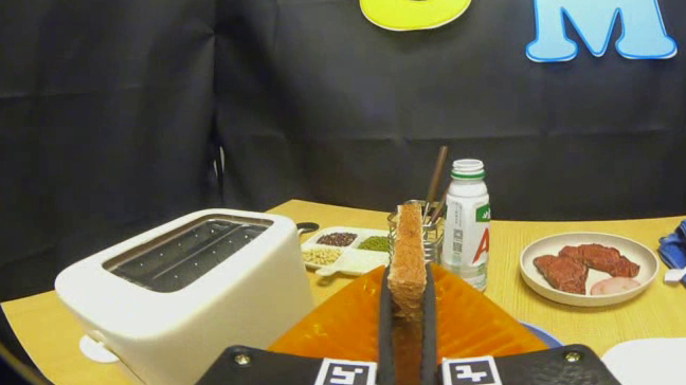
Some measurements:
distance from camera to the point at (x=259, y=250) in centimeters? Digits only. 25.9
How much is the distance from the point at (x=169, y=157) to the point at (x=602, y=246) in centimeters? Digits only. 98.9
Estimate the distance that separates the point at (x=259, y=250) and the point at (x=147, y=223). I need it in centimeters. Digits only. 71.9
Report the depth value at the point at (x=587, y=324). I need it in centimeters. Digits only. 30.3
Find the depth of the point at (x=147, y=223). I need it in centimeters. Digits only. 80.5
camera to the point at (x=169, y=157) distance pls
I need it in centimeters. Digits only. 84.0
